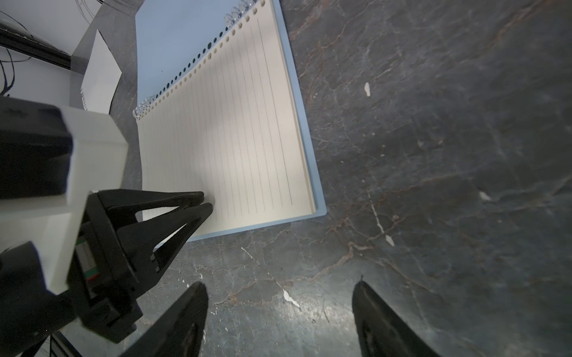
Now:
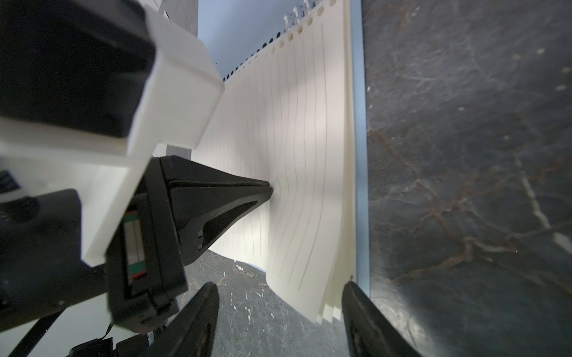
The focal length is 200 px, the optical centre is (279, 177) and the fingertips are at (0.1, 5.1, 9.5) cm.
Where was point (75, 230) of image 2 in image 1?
[36, 272]
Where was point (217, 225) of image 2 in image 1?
[169, 248]
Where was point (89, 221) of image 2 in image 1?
[47, 259]
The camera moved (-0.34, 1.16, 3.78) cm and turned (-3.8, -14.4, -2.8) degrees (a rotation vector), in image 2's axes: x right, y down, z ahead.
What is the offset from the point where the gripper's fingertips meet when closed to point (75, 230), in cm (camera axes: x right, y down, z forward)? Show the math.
In image 1: (36, 272)
Lens distortion: small
With the camera's turn undone = (36, 272) rotated by (3.8, 14.4, 2.8) degrees = (134, 230)
Disparity in x = 134 - 75 = 59 px
Pixels from centre = 134 - 279 = -145 px
Depth = (focal length · move right - pixels from centre · move ahead) / disparity = (200 · (-0.34) - (-145) · 3.78) / 59 = (-68 - (-548.1)) / 59 = 480.1 / 59 = 8.1 cm
Right of the camera ≈ -8.3 cm
Down from the camera ≈ 2.0 cm
Offset = (right, down, depth) - fingertips = (-8.3, 2.0, 8.1) - (0.1, 5.1, 9.5) = (-8.4, -3.1, -1.4) cm
Between the fingers? no
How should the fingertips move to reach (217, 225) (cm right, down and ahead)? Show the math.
In image 1: (169, 248)
Lens distortion: small
With the camera's turn undone = (169, 248) rotated by (3.8, 14.4, 2.8) degrees = (226, 224)
Disparity in x = 226 - 217 = 9 px, too small to triangulate
Depth ≈ 14.9 cm
Right of the camera ≈ -4.6 cm
Down from the camera ≈ 3.3 cm
Offset = (right, down, depth) - fingertips = (-4.6, 3.3, 14.9) - (0.1, 5.1, 9.5) = (-4.7, -1.8, 5.4) cm
Between the fingers? no
